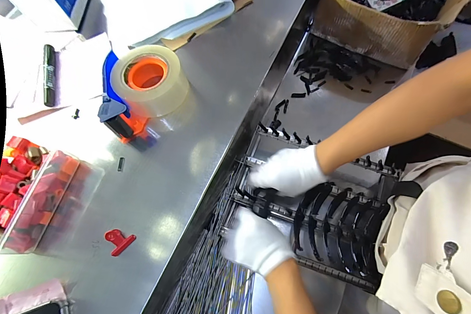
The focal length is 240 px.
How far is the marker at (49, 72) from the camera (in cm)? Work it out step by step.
Opposite edges: (49, 44), (49, 107)
Physical span across the line of sight ≈ 12.5 cm
Span in the image = 107 - 44 = 63 px
Depth = focal length * physical span / span in the image = 240 * 12.5 / 63 = 47.6 cm
